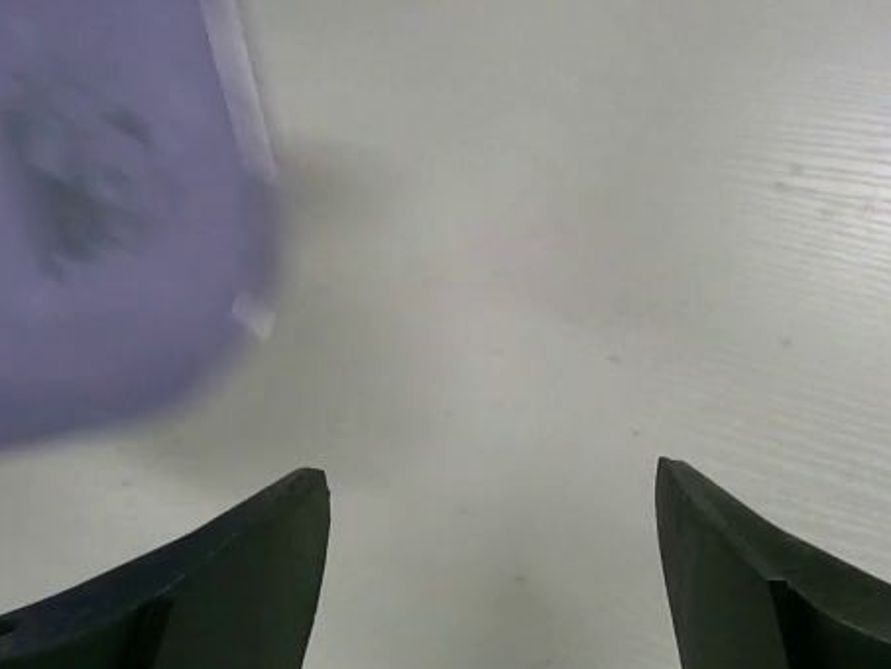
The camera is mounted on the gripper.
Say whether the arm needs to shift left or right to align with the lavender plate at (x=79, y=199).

Left

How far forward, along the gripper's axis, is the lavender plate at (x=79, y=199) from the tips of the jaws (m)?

0.102 metres

